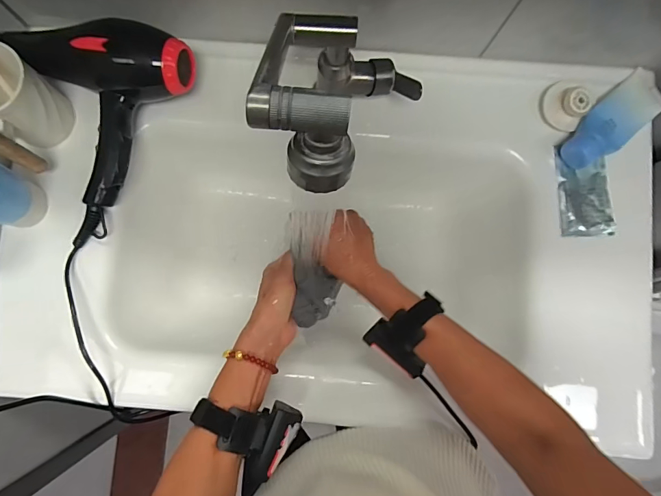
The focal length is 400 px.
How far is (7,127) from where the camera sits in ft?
1.23

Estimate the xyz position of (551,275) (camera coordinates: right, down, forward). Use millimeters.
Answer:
(261, 33, 494)

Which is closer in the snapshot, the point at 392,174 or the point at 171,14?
the point at 171,14

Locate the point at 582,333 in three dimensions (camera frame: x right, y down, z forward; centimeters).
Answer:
(29.2, 9.9, 48.7)

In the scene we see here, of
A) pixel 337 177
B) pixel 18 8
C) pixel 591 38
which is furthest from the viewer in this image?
pixel 591 38

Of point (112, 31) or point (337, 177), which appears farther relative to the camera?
point (112, 31)

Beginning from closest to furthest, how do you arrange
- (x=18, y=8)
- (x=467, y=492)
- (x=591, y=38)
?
(x=467, y=492) < (x=18, y=8) < (x=591, y=38)

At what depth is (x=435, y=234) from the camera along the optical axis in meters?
0.55

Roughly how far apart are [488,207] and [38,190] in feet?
1.78

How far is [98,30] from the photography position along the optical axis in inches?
16.32

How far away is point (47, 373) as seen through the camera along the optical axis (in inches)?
17.90

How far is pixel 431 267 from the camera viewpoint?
54.9 centimetres

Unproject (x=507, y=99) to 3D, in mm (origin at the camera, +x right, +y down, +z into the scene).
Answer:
(215, -182, 505)

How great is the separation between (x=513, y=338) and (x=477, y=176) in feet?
0.67

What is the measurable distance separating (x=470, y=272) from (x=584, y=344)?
145 millimetres

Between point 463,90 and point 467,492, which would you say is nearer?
point 467,492

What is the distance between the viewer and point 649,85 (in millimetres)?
498

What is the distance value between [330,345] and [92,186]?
0.35m

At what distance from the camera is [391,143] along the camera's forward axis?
0.56 m

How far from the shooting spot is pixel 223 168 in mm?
554

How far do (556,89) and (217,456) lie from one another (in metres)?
0.54

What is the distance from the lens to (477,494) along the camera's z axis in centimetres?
37.7

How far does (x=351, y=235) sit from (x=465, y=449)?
0.821 ft
